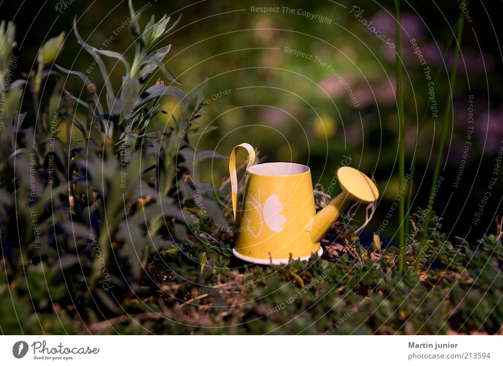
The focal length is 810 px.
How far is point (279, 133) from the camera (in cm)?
76.6
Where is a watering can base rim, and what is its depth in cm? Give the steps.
Pixel: (273, 260)
Edges: (234, 255), (320, 256)
Size in pixels = √((320 − 234)² + (256 − 255)²) = 86 px
Physical size ≈ 5.9 cm
Depth = focal length × physical size ÷ size in pixels = 810 × 5.9 ÷ 86 = 55.6 cm
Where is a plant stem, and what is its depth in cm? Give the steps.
Pixel: (441, 144)
Edges: (418, 269), (463, 1)
Size in pixels = √((463 − 418)² + (269 − 1)²) = 272 px
Physical size ≈ 17.5 cm
Depth = focal length × physical size ÷ size in pixels = 810 × 17.5 ÷ 272 = 52.1 cm
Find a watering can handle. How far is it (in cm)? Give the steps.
Pixel: (236, 174)
Edges: (234, 219), (244, 142)
Size in pixels = √((244 − 234)² + (219 − 142)²) = 78 px
Physical size ≈ 5.5 cm
Depth = focal length × physical size ÷ size in pixels = 810 × 5.5 ÷ 78 = 57.1 cm
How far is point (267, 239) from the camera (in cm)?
55.0
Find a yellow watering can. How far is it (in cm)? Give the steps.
Pixel: (288, 209)
Edges: (236, 223), (375, 185)
Size in pixels = √((375 − 236)² + (223 − 185)²) = 144 px
Physical size ≈ 9.8 cm
Depth = focal length × physical size ÷ size in pixels = 810 × 9.8 ÷ 144 = 55.1 cm
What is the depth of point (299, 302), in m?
0.489
